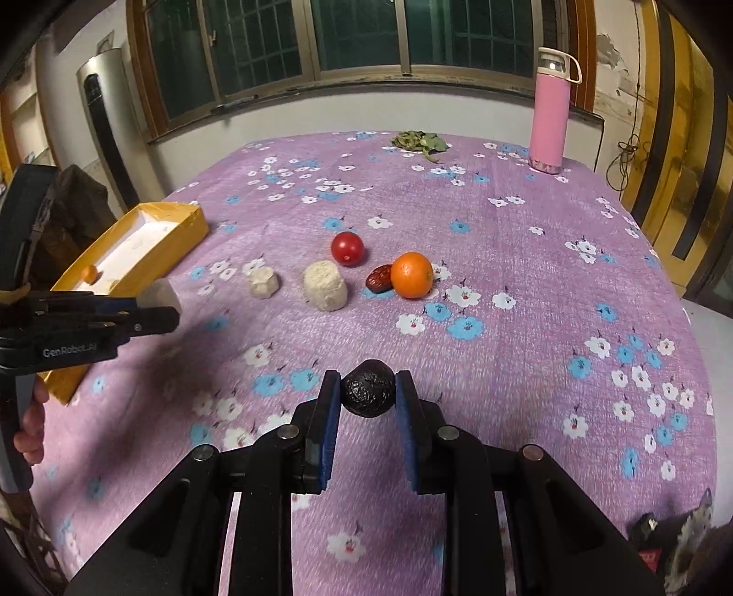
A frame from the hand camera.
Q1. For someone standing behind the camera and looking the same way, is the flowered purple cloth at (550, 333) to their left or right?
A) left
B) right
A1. B)

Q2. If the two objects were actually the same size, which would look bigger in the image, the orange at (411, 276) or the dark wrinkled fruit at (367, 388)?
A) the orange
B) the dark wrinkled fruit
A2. B)

